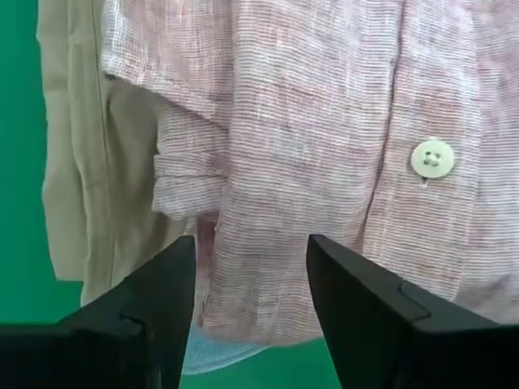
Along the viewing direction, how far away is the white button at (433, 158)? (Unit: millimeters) Approx. 129 mm
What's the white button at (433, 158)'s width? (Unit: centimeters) Approx. 1.5 cm
